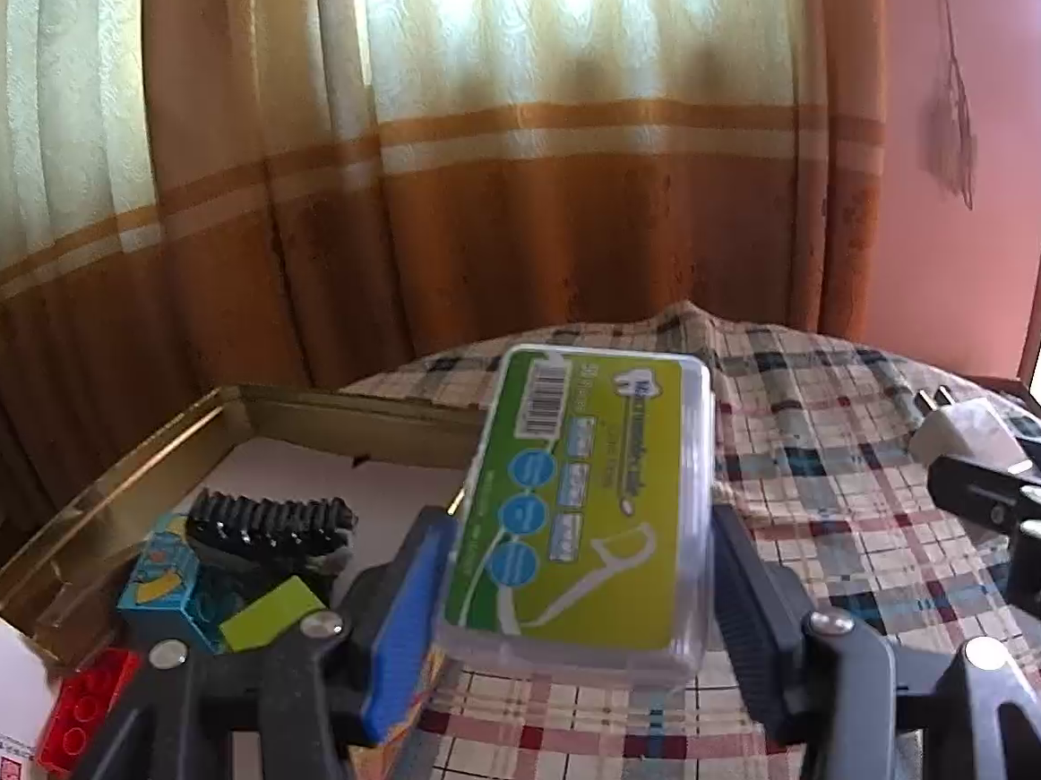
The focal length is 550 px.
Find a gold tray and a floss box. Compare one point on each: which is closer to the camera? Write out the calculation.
Gold tray: pixel (145, 453), depth ≈ 23.0 cm
Floss box: pixel (592, 508), depth ≈ 10.7 cm
Compare the depths: 10.7 < 23.0
Answer: floss box
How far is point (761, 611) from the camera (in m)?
0.080
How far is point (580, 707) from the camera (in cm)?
16.9
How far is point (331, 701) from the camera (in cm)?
6.2
